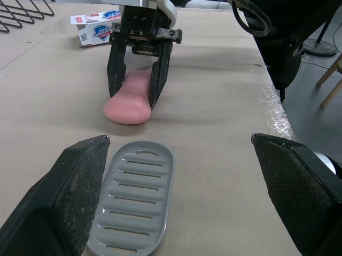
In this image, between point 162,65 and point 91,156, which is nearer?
point 91,156

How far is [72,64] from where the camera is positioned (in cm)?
31.0

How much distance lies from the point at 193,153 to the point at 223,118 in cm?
6.2

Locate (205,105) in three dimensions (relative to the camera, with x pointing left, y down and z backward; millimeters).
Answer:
(-40, -26, -245)

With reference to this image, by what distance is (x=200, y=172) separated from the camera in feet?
0.58

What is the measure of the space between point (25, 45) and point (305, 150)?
433 millimetres

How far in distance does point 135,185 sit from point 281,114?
7.05 inches

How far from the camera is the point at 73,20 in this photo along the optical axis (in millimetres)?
340

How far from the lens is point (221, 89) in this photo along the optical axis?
0.888 feet

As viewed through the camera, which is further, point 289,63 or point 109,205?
point 289,63

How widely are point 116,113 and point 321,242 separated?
6.92 inches

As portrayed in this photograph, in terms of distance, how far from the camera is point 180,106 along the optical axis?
0.24 metres

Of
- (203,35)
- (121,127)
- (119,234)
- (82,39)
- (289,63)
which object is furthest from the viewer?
(289,63)

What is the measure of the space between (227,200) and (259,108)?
0.426ft

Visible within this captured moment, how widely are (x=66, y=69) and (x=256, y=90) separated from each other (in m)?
0.26

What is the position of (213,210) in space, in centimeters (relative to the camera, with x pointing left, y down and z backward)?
(-3.1, 6.0, -15.3)

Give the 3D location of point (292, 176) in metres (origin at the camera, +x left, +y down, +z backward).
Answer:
(-0.042, 0.017, -0.072)

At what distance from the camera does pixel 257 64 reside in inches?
12.75

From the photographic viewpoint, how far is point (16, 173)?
0.17 meters

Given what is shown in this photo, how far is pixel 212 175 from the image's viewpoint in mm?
175

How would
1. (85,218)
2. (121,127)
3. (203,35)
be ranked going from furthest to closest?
(203,35) > (121,127) > (85,218)

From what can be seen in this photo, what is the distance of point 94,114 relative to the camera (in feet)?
0.74

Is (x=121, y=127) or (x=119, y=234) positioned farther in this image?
(x=121, y=127)
